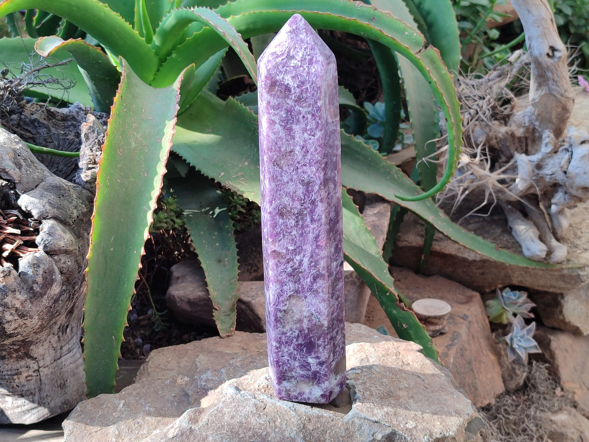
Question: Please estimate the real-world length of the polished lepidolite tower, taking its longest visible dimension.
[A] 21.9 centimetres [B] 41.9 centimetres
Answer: A

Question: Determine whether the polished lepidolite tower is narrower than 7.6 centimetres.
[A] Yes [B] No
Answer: A

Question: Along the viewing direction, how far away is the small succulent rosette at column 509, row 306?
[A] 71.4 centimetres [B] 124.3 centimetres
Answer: A

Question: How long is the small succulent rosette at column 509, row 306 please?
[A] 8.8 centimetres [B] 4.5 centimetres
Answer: B

